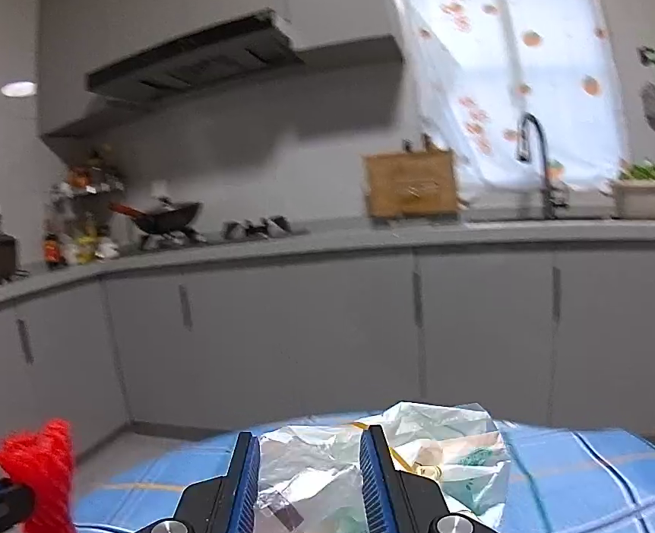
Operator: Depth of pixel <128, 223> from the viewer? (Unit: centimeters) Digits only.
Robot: 233.1
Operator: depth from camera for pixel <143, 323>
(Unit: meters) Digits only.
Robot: 1.718
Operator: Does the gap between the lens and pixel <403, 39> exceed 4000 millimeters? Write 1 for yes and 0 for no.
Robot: 0
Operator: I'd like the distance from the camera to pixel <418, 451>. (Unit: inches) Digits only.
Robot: 6.2
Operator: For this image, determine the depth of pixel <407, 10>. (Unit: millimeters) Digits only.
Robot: 1901
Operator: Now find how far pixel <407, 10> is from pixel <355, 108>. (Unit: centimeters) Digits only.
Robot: 56.2
